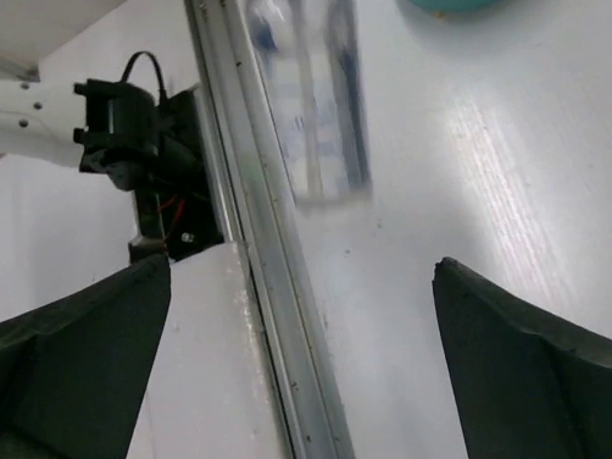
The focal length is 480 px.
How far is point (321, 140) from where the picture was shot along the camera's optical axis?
155mm

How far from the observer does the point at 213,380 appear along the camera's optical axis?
48.2cm

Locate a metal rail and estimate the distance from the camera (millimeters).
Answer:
(272, 282), 484 millimeters

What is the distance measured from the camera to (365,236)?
0.45 m

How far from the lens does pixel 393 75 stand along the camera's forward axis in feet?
1.53

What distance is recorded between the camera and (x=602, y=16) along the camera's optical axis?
38.8 cm

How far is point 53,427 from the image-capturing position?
0.289ft

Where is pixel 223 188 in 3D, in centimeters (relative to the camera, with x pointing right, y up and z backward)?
(-9.0, 4.5, -52.6)

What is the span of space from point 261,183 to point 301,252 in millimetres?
92

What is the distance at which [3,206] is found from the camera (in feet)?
2.29

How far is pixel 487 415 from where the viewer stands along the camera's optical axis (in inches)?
4.07

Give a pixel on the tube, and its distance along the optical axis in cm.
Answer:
[317, 99], 14.3 cm

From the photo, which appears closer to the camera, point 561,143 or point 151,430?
point 561,143

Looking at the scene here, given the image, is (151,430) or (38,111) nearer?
(38,111)

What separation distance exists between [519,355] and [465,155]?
0.36 meters

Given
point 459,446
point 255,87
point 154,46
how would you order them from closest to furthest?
point 459,446 → point 255,87 → point 154,46

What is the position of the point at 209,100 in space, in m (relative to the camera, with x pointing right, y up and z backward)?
(-0.115, 0.154, -0.567)

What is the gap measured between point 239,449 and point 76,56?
0.58 m

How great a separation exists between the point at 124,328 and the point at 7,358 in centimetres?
4.3
